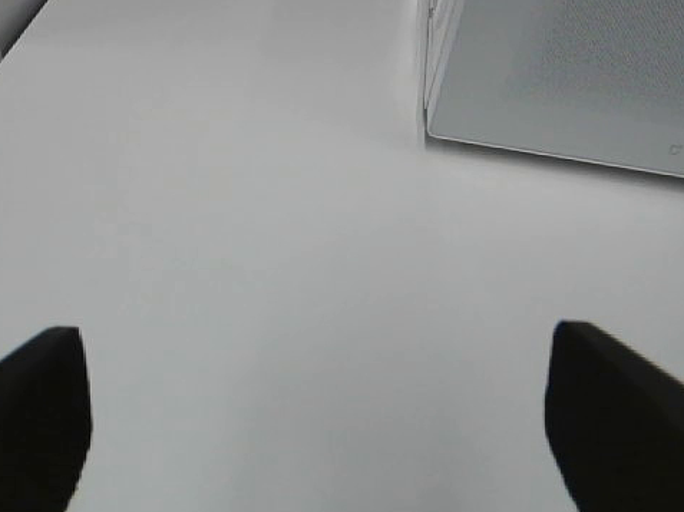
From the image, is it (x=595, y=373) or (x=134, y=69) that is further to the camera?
(x=134, y=69)

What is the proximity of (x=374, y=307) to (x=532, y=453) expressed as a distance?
12.0cm

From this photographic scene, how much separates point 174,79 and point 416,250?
245 mm

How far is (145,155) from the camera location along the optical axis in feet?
1.649

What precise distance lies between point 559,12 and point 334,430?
28.0 centimetres

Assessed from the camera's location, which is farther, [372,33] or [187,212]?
[372,33]

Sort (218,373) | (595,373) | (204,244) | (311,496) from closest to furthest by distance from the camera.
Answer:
1. (595,373)
2. (311,496)
3. (218,373)
4. (204,244)

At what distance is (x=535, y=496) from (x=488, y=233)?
17.5 cm

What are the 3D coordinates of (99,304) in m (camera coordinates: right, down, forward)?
(-0.145, 0.029, 0.425)

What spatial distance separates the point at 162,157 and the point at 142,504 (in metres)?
0.241

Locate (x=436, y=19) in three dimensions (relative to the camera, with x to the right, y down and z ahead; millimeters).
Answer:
(76, -188, 553)

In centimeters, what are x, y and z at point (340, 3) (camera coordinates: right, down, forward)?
(-0.1, -23.5, 64.2)

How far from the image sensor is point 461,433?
400 mm

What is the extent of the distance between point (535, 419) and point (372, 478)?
100mm

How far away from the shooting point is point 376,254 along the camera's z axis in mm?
469

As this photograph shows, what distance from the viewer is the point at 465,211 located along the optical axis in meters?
0.499

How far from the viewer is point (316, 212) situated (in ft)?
1.594

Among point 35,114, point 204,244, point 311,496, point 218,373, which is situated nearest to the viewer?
point 311,496

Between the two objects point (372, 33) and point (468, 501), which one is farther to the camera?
point (372, 33)

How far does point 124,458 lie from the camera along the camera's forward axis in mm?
373

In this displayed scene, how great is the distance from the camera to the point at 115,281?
0.436 meters

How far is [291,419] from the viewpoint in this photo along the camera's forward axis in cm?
39.5

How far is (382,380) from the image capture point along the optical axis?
1.360 ft
